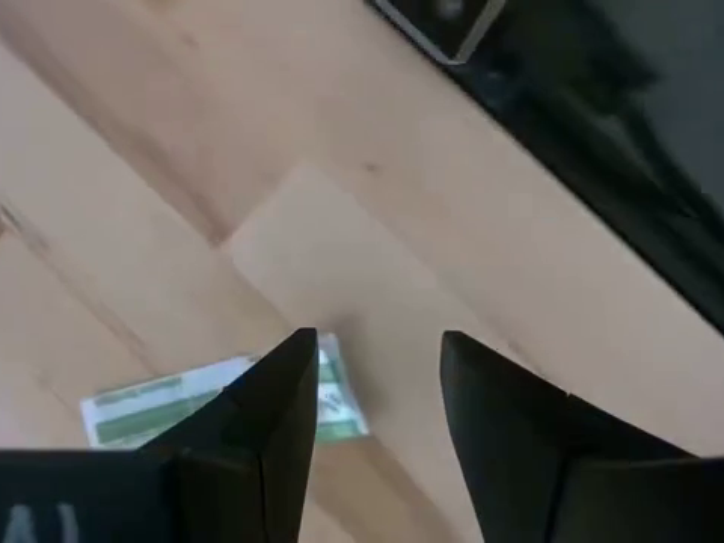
In camera terms, does the TCP go up or down to point at the packet @ (159, 411)?
A: up B: down
Answer: B: down
Moving forward 0.03 m along where it's aimed, does the hand stay short of the packet @ (159, 411)?
A: No B: Yes
Answer: B: Yes
The gripper must shift which way to line up with the packet @ (159, 411), left or right?
A: left B: right
Answer: A: left
